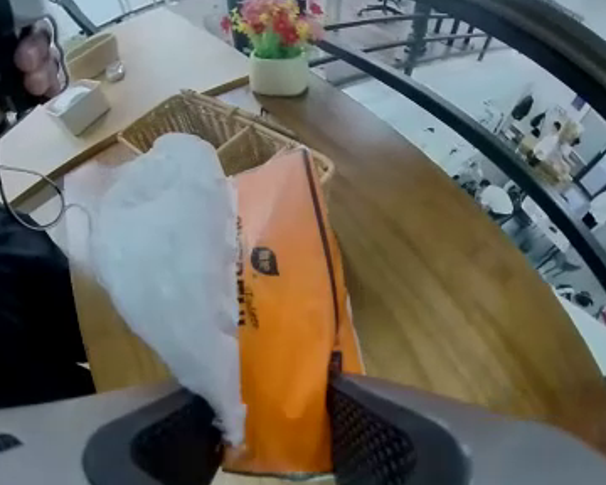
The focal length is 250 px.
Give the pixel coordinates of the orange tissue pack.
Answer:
[288,307]

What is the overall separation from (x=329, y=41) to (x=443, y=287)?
624 millimetres

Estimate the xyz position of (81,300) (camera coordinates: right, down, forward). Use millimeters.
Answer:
(-331, 86, 297)

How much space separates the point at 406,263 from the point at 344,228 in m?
0.101

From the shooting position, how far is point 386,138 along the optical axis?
451 mm

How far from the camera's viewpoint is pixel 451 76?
198.4 centimetres

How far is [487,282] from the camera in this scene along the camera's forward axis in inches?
13.06

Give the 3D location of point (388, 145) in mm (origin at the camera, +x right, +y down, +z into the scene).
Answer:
(156, -177, 442)

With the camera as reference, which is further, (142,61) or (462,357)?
(142,61)

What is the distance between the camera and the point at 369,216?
1.225ft

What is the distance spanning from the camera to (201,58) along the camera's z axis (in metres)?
0.595

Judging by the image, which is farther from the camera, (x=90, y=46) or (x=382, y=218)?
(x=90, y=46)

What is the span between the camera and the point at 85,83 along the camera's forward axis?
1.496 ft

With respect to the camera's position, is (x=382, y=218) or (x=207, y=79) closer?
(x=382, y=218)

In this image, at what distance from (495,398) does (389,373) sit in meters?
0.159

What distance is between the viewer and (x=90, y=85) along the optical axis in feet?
1.480

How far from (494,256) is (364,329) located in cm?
24.2

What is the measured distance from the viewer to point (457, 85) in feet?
6.614
